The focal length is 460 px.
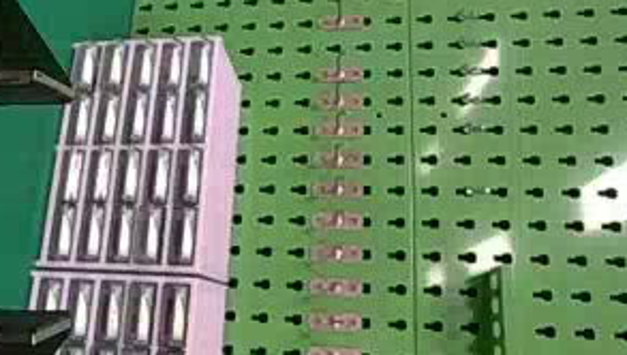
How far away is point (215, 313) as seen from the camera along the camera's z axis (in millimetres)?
618

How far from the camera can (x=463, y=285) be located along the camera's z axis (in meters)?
0.68

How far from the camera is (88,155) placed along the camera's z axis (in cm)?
60.5

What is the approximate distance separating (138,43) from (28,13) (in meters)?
0.14

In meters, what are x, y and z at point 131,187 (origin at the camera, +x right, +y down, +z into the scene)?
(-0.237, 0.012, 0.584)

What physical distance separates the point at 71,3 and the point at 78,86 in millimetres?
134

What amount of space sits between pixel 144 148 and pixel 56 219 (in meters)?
0.15

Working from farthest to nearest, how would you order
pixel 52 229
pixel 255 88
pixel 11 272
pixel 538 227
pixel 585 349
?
1. pixel 255 88
2. pixel 538 227
3. pixel 585 349
4. pixel 52 229
5. pixel 11 272

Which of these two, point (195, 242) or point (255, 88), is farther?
point (255, 88)

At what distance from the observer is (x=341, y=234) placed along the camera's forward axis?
2.327 ft

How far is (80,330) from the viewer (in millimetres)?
528

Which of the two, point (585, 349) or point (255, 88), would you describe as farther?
point (255, 88)

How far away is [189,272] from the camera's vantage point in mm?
549

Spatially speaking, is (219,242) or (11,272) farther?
(219,242)

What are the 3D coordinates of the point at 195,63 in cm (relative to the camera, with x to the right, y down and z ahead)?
(-16.5, -16.0, 64.4)

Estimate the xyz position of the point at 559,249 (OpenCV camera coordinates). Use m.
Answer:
(0.350, 0.104, 0.688)

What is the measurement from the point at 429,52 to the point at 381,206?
27.3cm

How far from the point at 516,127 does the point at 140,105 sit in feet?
1.84

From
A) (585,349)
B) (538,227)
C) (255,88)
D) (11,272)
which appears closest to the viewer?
(11,272)

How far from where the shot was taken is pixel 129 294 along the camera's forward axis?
53.9 centimetres

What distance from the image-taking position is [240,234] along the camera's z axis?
2.354 ft

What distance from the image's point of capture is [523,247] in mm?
691

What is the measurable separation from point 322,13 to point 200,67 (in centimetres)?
28.7
